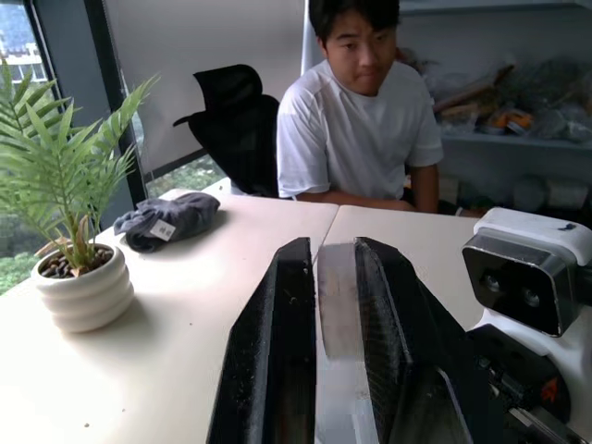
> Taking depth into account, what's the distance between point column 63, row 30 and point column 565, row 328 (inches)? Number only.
43.3
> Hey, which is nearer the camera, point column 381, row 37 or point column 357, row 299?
point column 357, row 299
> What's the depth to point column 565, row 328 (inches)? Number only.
5.9
